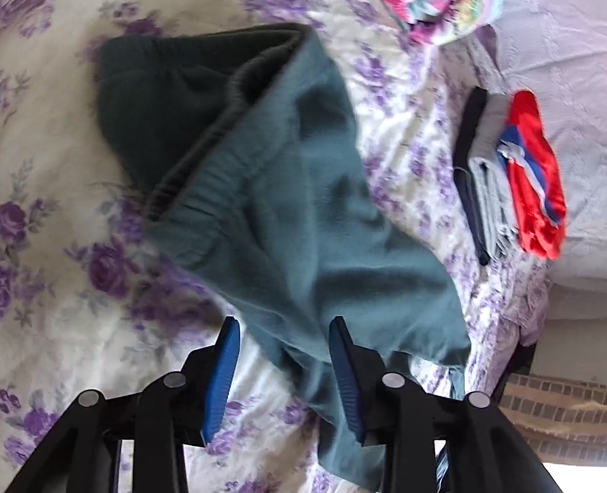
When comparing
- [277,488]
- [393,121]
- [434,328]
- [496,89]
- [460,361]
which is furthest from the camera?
[496,89]

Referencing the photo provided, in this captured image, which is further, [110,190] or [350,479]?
[350,479]

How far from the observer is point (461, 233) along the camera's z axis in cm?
37.1

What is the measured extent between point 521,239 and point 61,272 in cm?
53.7

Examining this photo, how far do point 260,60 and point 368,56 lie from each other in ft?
0.43

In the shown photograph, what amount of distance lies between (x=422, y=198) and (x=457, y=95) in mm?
247

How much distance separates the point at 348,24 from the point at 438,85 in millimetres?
194

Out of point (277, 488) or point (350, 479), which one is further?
point (350, 479)

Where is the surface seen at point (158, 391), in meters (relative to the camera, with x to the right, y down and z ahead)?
(-0.040, 0.040, 0.066)

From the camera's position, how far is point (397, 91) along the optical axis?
0.707 ft

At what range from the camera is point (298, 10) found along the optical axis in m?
0.14

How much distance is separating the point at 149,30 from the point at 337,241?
0.14m

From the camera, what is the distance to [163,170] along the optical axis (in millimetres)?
95

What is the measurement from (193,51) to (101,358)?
0.13 metres

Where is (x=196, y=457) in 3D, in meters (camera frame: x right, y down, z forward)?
(-0.059, 0.120, 0.126)

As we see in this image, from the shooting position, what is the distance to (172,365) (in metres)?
0.10

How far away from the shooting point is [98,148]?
0.275 ft

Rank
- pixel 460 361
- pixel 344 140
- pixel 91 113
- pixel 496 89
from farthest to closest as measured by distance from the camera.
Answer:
pixel 496 89 → pixel 460 361 → pixel 344 140 → pixel 91 113

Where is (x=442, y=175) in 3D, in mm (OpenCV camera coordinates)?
(165, -84, 310)

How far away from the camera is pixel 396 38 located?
0.21 meters

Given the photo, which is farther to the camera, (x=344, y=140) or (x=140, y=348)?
(x=344, y=140)

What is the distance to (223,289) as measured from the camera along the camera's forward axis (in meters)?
0.09

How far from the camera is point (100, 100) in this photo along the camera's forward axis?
3.13 inches
